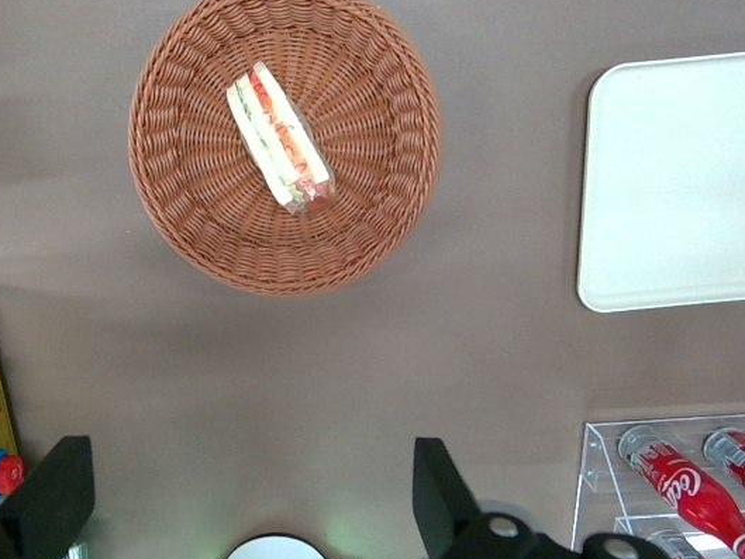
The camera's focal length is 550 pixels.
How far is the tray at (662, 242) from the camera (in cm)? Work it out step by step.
Actual size ≈ 26.4 cm
Edge pixels: (661, 61), (661, 306)
Size in pixels = 306 − 61 = 245 px
Depth = focal length × actual size / size in pixels = 550 × 26.4 / 245 = 59.3 cm
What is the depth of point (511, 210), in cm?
58.7
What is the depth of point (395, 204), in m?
0.545
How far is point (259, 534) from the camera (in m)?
0.714
